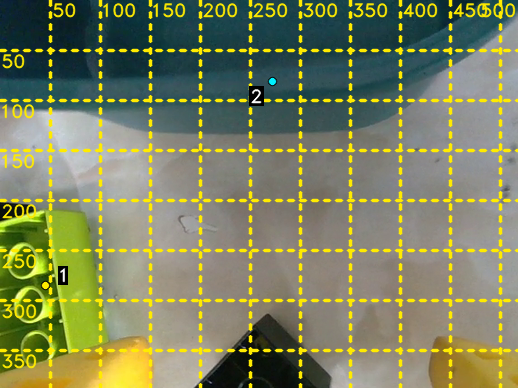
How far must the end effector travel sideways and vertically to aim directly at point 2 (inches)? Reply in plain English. 0.2 inches left and 2.6 inches up, then it's aligned.
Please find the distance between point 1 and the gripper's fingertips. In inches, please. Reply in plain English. 3.8 inches away.
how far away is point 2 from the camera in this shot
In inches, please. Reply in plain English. 2.7 inches.
